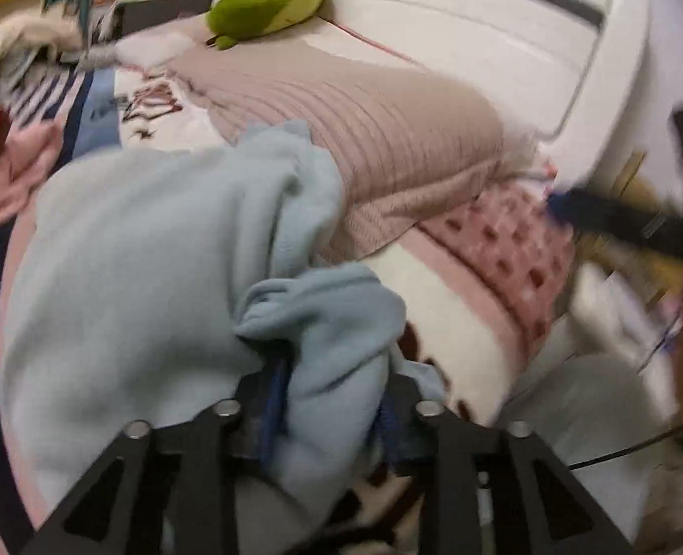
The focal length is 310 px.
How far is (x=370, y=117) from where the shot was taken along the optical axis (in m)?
0.231

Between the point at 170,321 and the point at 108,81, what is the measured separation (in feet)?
2.795

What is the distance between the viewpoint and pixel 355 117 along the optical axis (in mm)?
230

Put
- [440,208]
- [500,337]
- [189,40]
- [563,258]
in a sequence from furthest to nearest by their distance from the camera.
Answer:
[189,40] → [563,258] → [440,208] → [500,337]

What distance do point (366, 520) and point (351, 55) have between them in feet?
2.155

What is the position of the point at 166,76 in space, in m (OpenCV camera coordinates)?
(-0.381, -0.445, 0.484)

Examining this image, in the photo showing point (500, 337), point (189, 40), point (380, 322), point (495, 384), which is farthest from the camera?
point (189, 40)

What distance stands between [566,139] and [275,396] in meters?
0.576

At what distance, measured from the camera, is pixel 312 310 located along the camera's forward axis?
9.7 cm

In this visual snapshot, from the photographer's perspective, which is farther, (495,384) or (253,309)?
(495,384)

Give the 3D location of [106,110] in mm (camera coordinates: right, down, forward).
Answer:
(-404, -289, 351)

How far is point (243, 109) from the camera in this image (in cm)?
28.0

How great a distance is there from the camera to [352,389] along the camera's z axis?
88 mm

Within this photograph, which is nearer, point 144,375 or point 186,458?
point 186,458

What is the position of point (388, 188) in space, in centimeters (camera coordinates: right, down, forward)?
(3.5, -6.6, 21.9)

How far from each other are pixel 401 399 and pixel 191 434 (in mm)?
61

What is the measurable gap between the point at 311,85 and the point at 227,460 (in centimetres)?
33.0

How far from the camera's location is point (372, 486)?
0.118m

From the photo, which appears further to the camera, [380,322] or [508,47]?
[508,47]

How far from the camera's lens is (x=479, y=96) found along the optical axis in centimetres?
31.6

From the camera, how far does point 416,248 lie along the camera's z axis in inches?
9.22

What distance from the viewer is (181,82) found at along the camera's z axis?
1.406ft
